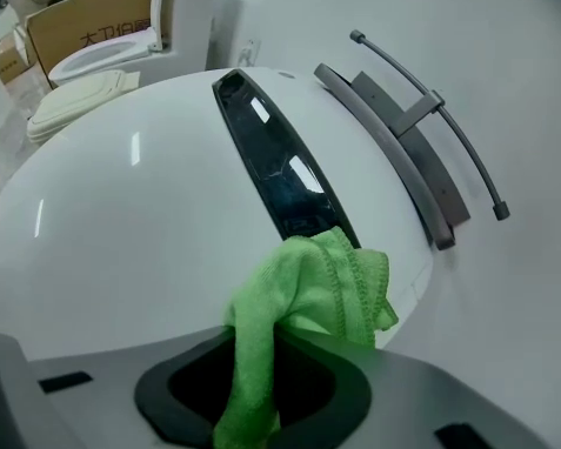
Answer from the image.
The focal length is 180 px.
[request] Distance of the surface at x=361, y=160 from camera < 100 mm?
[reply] no
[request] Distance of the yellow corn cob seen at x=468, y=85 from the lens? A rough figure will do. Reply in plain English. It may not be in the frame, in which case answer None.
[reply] None
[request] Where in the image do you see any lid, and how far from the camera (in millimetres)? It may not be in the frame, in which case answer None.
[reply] x=131, y=218, 109 mm
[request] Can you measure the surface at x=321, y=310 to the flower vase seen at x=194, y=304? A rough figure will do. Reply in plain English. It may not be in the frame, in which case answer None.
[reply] None
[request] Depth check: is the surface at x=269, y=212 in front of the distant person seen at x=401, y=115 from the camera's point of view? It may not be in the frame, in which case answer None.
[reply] None
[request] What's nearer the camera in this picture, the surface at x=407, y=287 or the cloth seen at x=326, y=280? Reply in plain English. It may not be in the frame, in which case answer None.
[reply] Between the surface at x=407, y=287 and the cloth seen at x=326, y=280, the one that comes first in depth is the cloth seen at x=326, y=280.
